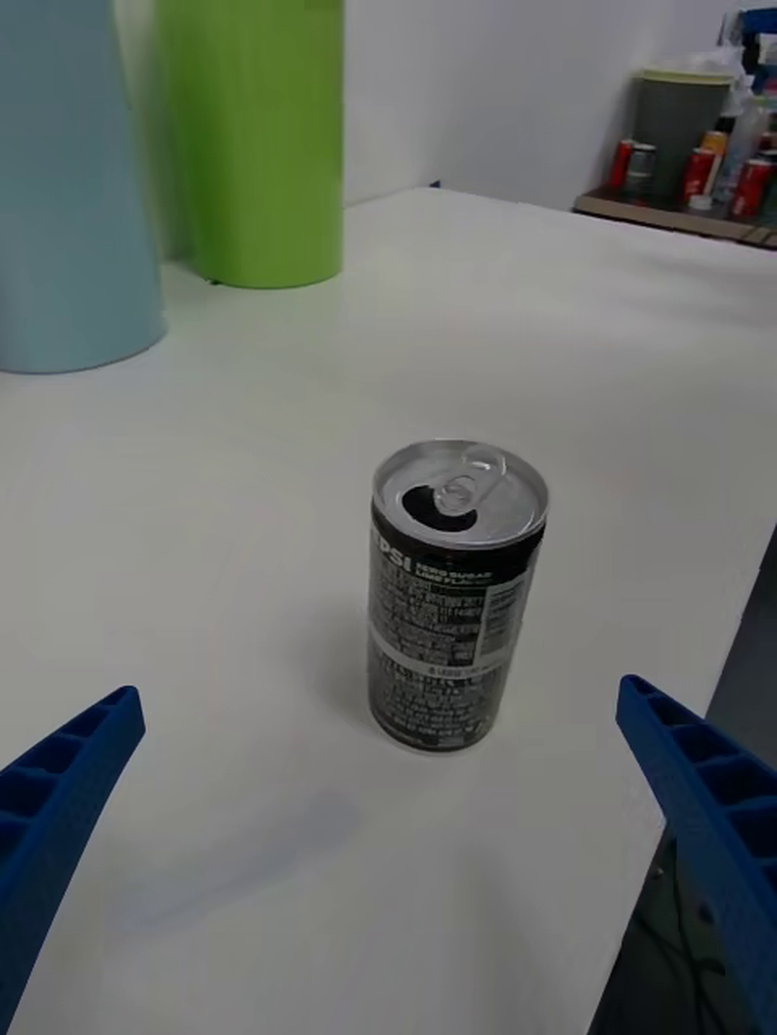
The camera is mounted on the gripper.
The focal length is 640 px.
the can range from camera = 17.8 cm
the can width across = 4.9 cm
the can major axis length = 11.3 cm
